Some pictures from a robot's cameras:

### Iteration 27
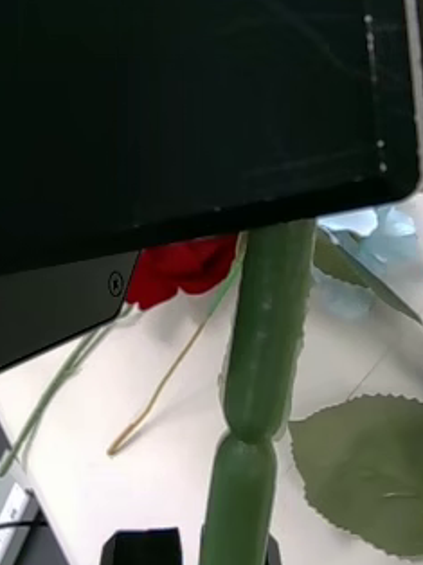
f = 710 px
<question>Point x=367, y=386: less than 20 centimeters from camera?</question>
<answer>no</answer>
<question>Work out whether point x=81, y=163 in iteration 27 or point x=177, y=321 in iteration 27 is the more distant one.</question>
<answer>point x=177, y=321 in iteration 27</answer>

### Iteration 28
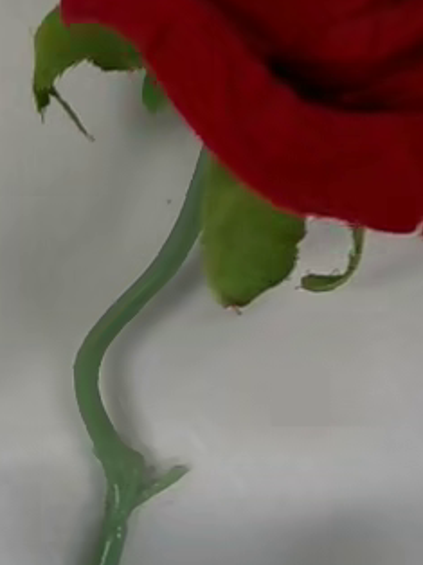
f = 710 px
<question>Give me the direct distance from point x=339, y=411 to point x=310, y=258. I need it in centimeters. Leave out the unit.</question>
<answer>2.9</answer>
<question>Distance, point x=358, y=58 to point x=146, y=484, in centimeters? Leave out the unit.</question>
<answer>9.4</answer>
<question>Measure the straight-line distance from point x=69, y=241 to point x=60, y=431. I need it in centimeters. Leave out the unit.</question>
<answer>3.6</answer>
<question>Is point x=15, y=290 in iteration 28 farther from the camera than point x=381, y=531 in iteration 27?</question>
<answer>no</answer>

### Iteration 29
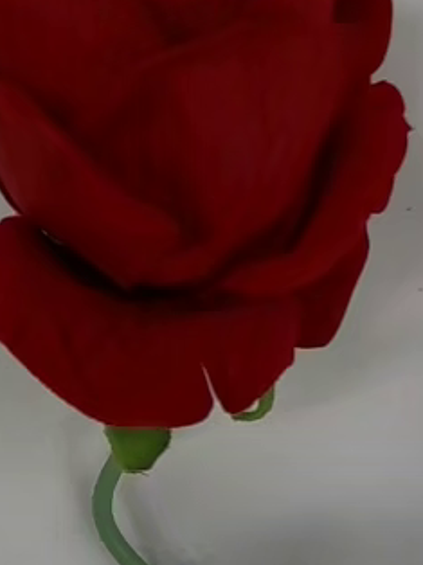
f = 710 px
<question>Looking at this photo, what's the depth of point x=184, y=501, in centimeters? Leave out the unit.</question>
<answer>16.1</answer>
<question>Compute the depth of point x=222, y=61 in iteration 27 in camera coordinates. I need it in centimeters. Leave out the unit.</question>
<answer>5.0</answer>
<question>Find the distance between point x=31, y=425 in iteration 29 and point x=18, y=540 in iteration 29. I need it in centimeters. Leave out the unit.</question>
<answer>2.7</answer>
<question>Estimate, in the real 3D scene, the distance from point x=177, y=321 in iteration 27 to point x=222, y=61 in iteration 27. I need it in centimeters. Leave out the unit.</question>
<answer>48.4</answer>
